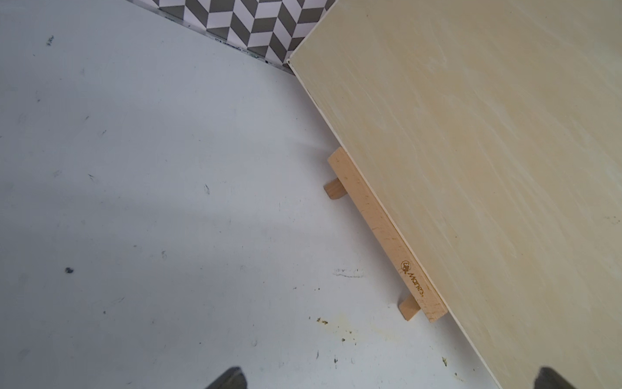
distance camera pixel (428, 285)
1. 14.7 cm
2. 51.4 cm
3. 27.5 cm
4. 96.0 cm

3. 27.5 cm

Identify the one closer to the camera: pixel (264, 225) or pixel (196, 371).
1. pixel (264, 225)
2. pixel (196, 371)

2. pixel (196, 371)

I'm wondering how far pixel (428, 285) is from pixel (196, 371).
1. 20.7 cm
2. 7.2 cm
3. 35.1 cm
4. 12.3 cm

1. 20.7 cm

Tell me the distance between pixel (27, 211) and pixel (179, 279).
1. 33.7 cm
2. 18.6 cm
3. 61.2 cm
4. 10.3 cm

4. 10.3 cm

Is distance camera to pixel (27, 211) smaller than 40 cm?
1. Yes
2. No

1. Yes

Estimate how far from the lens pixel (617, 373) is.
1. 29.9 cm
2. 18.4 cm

2. 18.4 cm

